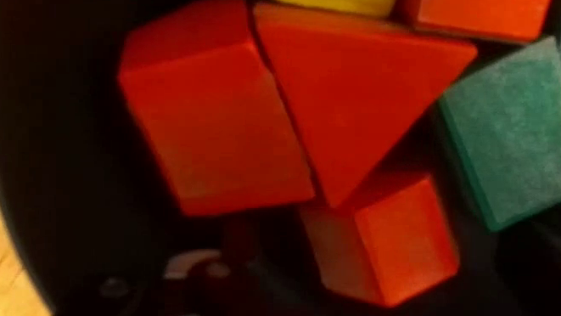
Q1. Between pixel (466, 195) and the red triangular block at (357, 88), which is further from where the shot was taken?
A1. pixel (466, 195)

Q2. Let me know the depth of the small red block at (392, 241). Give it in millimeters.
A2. 141 millimeters

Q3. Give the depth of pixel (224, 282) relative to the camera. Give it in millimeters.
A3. 115 millimeters

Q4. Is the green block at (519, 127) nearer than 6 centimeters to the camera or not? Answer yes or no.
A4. no

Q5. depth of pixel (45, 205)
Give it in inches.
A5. 4.6 inches

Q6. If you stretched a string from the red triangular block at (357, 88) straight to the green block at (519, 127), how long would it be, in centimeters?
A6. 4.0 centimeters

